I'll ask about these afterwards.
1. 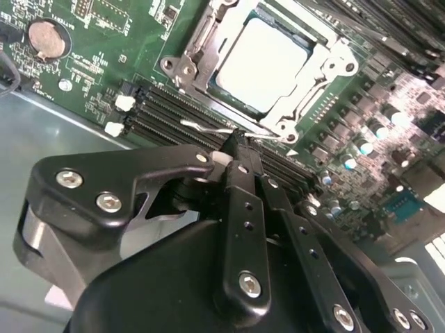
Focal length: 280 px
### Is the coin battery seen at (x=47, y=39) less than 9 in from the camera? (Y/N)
Y.

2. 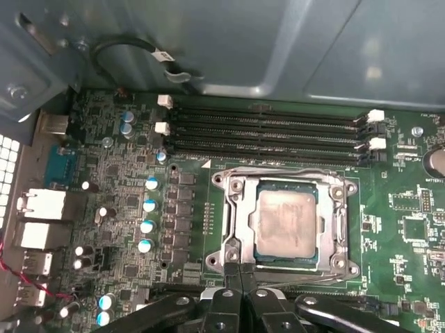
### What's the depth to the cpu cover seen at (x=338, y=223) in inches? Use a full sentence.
Along the camera's viewing axis, the cpu cover seen at (x=338, y=223) is 7.3 in out.

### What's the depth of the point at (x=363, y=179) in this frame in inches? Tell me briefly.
The point at (x=363, y=179) is at a depth of 7.7 in.

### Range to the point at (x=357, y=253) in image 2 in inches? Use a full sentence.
The range from the camera to the point at (x=357, y=253) in image 2 is 7.3 in.

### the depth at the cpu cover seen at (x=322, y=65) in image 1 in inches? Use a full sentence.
The camera's distance to the cpu cover seen at (x=322, y=65) in image 1 comes out to 6.3 in.

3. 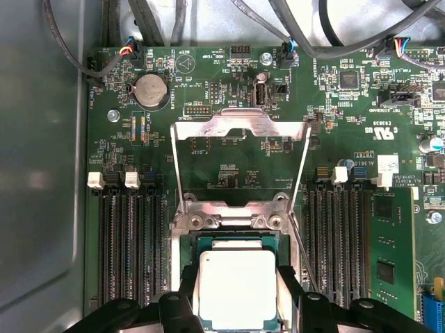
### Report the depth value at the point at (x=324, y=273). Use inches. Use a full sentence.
The z-distance from the camera to the point at (x=324, y=273) is 6.4 in.

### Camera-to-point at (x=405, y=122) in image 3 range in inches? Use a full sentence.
As far as I can tell, the point at (x=405, y=122) in image 3 is 6.7 in from the camera.

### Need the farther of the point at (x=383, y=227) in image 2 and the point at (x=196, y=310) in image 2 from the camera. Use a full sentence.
Between the point at (x=383, y=227) in image 2 and the point at (x=196, y=310) in image 2, the one lying at greater depth is the point at (x=383, y=227) in image 2.

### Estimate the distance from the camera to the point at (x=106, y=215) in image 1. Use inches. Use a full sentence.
Measured from the camera, the point at (x=106, y=215) in image 1 is 2.6 in away.

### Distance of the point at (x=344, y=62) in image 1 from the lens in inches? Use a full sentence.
The camera depth at the point at (x=344, y=62) in image 1 is 6.3 in.

